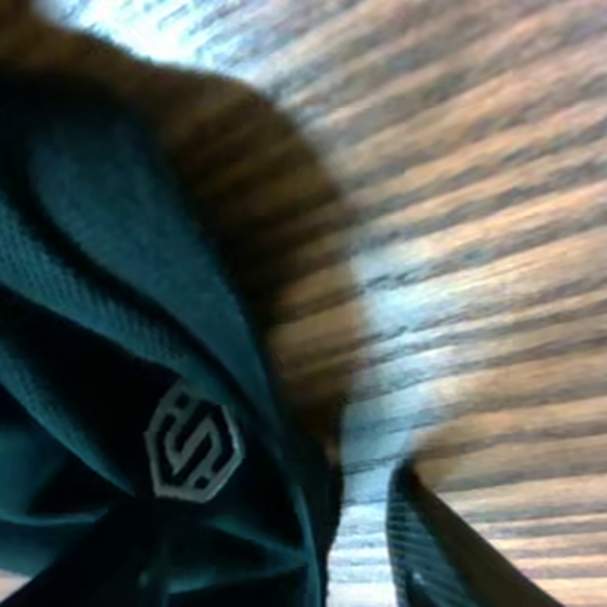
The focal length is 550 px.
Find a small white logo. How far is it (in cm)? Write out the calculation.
Position in the image: (193, 439)
Edge pixels: (148, 426), (231, 475)
Apparent size = √((231 − 148)² + (475 − 426)²) = 96 px
Real size ≈ 1.5 cm
Depth = focal length × real size / apparent size = 550 × 1.5 / 96 = 8.6 cm
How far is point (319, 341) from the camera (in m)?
0.08
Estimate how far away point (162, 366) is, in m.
0.08
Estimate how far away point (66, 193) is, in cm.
6.3
